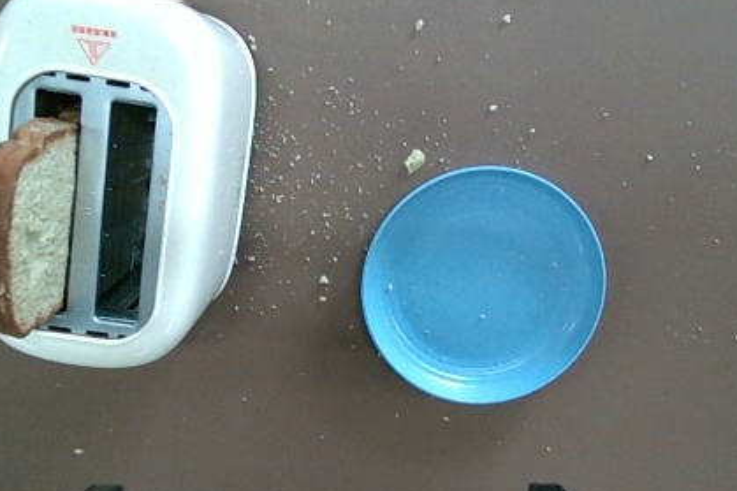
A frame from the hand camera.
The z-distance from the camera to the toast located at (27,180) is 325 mm.
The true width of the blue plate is 197 mm.
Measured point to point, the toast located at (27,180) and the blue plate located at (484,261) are 353 mm apart.
